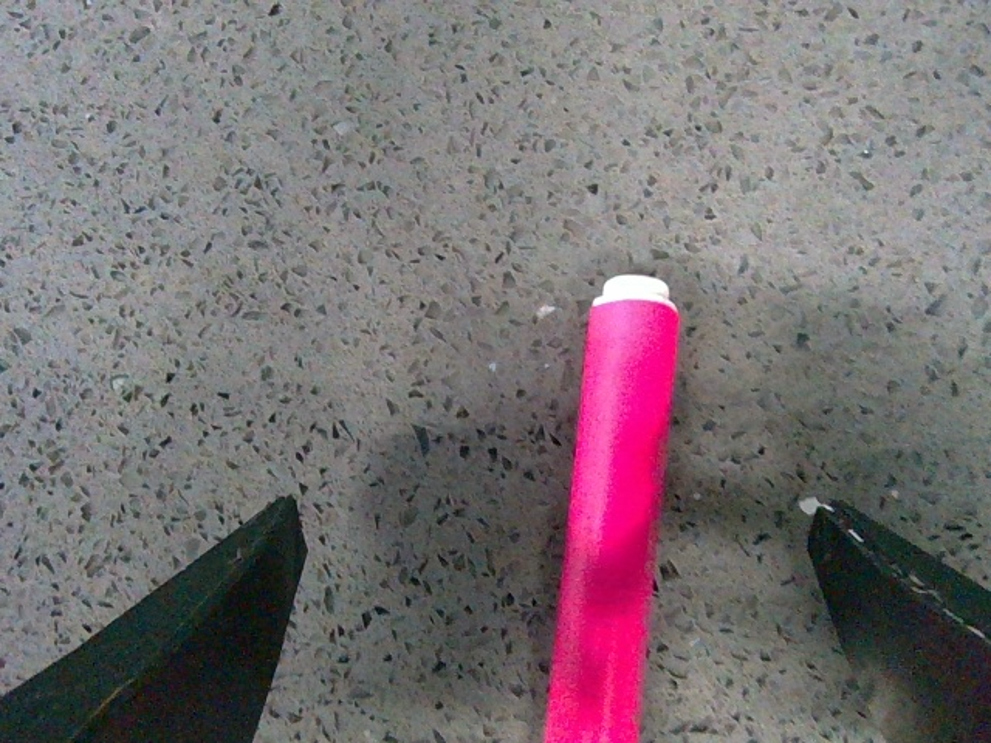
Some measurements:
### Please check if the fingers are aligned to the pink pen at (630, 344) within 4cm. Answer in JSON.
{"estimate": true}

